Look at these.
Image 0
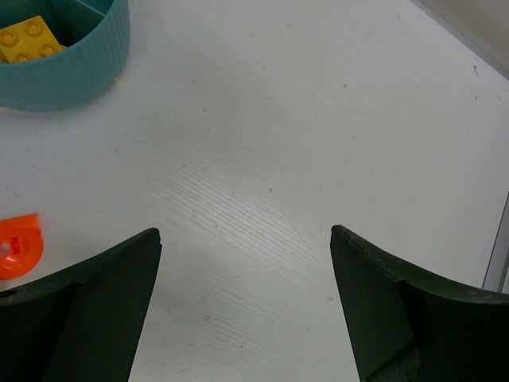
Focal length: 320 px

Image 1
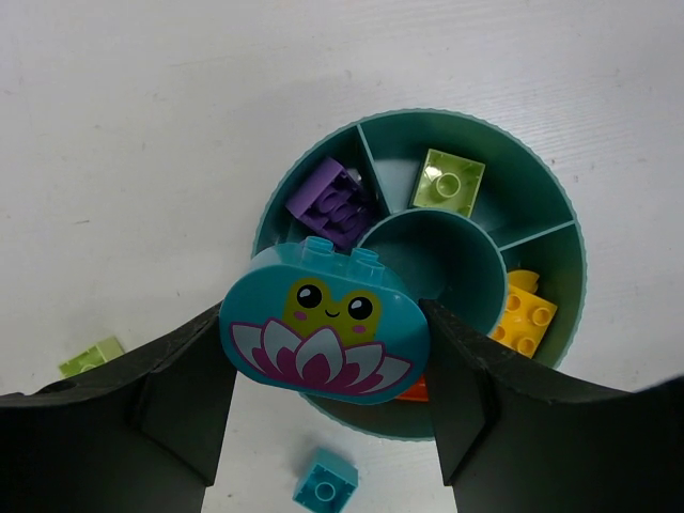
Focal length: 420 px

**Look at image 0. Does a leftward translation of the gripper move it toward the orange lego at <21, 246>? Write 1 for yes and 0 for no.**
1

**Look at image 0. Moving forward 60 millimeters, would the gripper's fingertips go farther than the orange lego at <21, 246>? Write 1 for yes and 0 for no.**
1

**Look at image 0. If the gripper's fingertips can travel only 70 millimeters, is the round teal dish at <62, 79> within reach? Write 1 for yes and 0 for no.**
0

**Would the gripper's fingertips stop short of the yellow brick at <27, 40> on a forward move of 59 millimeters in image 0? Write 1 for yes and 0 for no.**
1

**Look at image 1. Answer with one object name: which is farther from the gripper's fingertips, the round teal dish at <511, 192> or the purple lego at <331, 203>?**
the round teal dish

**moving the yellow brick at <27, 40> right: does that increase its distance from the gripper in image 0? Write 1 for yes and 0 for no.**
0

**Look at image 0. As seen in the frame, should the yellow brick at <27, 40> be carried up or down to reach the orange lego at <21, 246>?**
down

